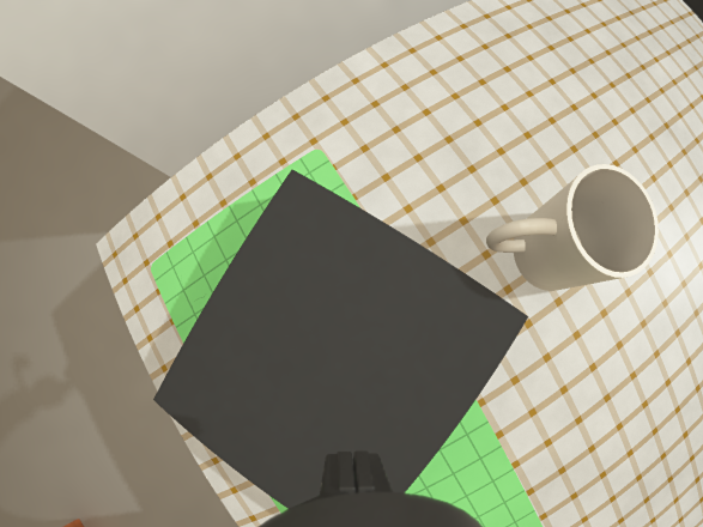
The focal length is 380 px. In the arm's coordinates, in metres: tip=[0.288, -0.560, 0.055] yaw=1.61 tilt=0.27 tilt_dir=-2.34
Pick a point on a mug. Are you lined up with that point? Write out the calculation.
Mug: pixel (600, 228)
Going straight down, the gripper lands at: (372, 405)
Gap right in the image ≈ 0.180 m
Gap up in the image ≈ 0.126 m
Image right, in the arm's axes = (cos(yaw), sin(yaw)) = (cos(1.61), sin(1.61)) = (-0.039, 0.999)
Image up, in the arm's axes = (-sin(yaw), cos(yaw)) = (-0.999, -0.039)
Move = gap right · image right + gap up · image up = 0.180 · (-0.039, 0.999) + 0.126 · (-0.999, -0.039) = (-0.133, 0.175) m
Target = tip + move = (0.288, -0.560) + (-0.133, 0.175) = (0.155, -0.385) m
Length of the move = √((-0.133)² + 0.175²) = 0.220 m
Lined up (within 0.02 m)? 0.220 ≥ 0.02, so no
